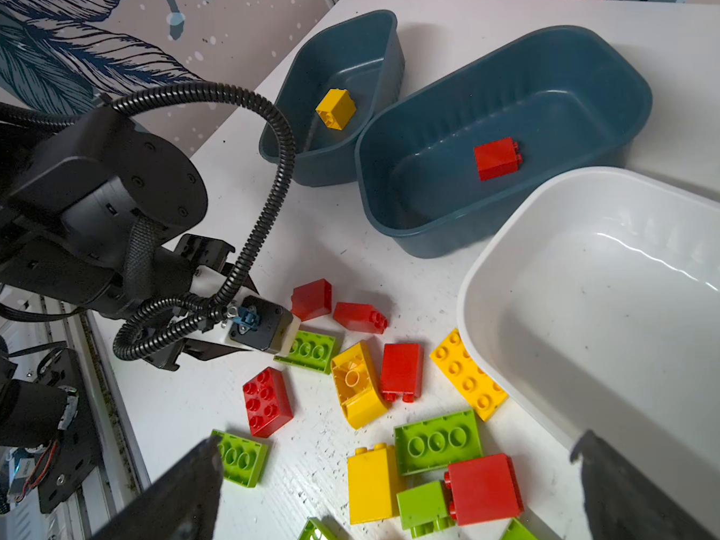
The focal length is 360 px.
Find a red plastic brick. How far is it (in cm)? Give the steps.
Position in the image: (270, 412)
Edge pixels: (246, 408), (287, 397)
Apparent size = √((287 - 246)² + (408 - 397)²) = 42 px
Physical size ≈ 3.6 cm
Distance from the camera = focal length × physical size / apparent size = 360 × 3.6 / 42 = 30.9 cm
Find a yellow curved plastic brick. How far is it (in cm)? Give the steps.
Position in the image: (362, 405)
Edge pixels: (337, 392), (374, 380)
Apparent size = √((374 - 337)² + (392 - 380)²) = 39 px
Physical size ≈ 3.2 cm
Distance from the camera = focal length × physical size / apparent size = 360 × 3.2 / 39 = 29.5 cm
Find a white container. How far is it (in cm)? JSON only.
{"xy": [669, 325], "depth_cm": 25.1}
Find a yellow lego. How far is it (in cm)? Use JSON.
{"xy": [484, 394], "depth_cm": 26.9}
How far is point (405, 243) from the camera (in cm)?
32.2
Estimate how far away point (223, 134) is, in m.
0.647
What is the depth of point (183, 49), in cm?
64.1
